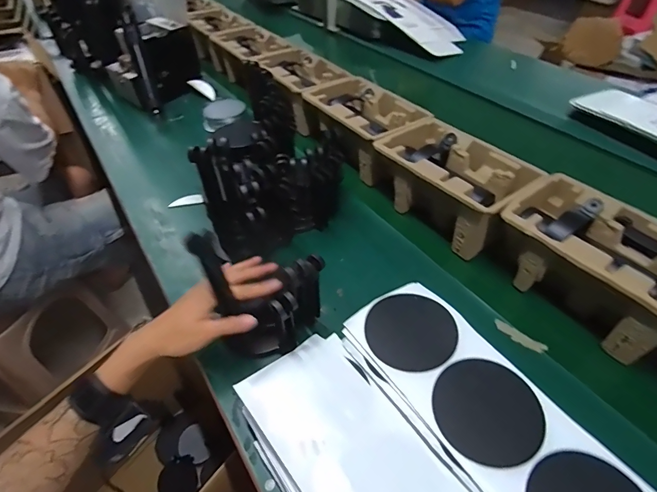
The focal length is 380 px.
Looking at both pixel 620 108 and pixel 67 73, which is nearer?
pixel 620 108

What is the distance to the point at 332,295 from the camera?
52.3cm

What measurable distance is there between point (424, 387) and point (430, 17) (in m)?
1.329

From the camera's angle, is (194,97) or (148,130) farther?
(194,97)

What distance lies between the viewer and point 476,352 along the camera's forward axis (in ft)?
1.247

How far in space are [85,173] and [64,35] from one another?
391 mm

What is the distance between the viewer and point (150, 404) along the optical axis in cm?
105.4

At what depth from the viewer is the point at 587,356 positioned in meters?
0.476

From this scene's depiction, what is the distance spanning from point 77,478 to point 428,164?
1159 millimetres

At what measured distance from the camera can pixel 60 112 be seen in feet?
3.693

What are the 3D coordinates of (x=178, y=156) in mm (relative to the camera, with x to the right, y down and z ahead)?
(-316, -189, 803)

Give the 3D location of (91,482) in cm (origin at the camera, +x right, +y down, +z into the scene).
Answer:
(-62.8, 63.1, 101.3)

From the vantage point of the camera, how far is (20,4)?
146.6cm

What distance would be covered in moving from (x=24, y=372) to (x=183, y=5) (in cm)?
107.6

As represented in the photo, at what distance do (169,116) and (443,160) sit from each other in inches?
25.78

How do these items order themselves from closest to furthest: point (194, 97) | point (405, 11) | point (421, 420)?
point (421, 420), point (194, 97), point (405, 11)

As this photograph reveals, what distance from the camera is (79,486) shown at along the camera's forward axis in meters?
0.993

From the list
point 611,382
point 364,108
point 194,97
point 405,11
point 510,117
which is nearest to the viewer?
point 611,382

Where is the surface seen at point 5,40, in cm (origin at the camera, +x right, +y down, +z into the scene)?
(-95.4, -60.7, 112.8)

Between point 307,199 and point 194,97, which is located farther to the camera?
point 194,97

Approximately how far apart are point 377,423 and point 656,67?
7.984 feet

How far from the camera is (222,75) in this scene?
1116 mm

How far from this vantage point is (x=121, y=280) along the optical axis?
1.470 m
